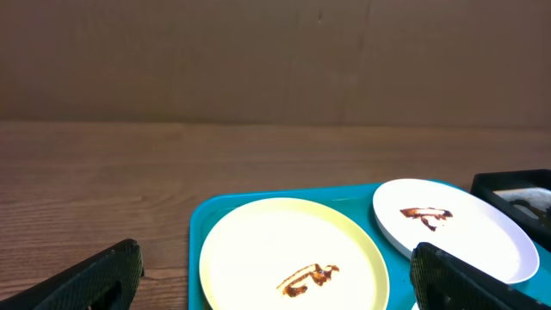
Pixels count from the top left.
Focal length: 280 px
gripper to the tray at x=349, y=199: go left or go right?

right

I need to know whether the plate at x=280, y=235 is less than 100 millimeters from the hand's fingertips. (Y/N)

N

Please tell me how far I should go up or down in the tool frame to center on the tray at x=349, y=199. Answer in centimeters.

down 16.3 centimeters

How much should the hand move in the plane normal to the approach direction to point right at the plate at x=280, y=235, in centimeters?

right 0.4 centimeters / down 15.4 centimeters

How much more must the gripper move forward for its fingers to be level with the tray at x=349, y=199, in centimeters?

26.7 centimeters

